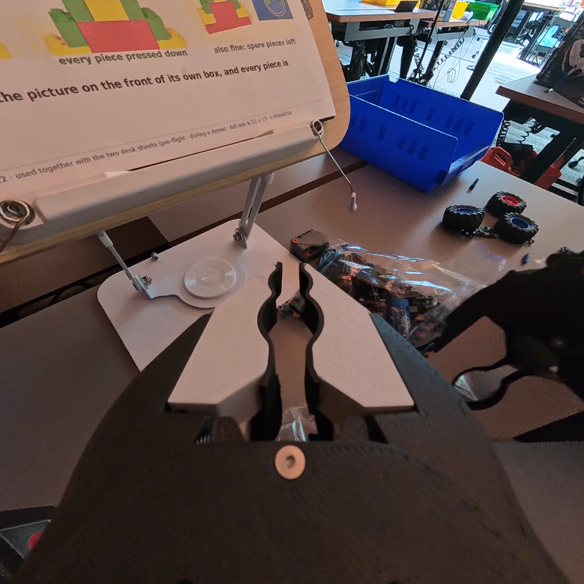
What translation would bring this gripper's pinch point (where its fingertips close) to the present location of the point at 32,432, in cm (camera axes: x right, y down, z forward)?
(-22.1, 13.5, 5.7)

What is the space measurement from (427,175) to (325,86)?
1.124ft

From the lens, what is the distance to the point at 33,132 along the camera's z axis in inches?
4.68

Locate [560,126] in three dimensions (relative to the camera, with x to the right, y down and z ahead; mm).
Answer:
(1254, -771, 1145)

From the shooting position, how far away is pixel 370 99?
23.69 inches

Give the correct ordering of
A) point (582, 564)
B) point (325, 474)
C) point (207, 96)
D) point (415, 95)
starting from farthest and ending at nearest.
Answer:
point (415, 95) > point (582, 564) > point (207, 96) > point (325, 474)

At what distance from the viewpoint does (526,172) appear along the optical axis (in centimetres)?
131.6

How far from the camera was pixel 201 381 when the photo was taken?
69 millimetres

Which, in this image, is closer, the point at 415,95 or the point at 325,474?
the point at 325,474

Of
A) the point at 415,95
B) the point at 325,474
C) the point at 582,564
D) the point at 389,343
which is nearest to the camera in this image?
the point at 325,474

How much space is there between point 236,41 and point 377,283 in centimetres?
25.5

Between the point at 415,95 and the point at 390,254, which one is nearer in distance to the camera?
the point at 390,254

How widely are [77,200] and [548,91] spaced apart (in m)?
2.012

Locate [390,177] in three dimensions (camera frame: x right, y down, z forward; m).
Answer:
(0.203, -0.237, 0.508)

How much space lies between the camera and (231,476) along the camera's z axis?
0.047 m

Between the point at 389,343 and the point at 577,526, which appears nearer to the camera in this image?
the point at 389,343

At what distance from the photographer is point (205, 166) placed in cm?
14.9

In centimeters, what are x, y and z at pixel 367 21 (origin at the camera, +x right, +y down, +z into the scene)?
(57.5, -205.4, 186.2)

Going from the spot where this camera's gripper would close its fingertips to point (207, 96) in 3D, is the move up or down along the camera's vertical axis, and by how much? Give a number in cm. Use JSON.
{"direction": "up", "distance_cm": 11.2}

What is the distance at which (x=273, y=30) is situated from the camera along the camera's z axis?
17.9 centimetres

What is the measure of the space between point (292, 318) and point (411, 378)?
225 mm

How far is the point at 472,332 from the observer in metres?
0.163

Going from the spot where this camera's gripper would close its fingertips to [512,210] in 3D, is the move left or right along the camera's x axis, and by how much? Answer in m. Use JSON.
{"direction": "right", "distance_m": 0.393}

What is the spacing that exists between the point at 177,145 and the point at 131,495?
0.562 ft

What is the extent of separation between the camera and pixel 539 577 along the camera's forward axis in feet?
0.128

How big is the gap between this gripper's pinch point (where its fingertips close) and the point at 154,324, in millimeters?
200

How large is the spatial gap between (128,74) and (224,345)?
6.52 inches
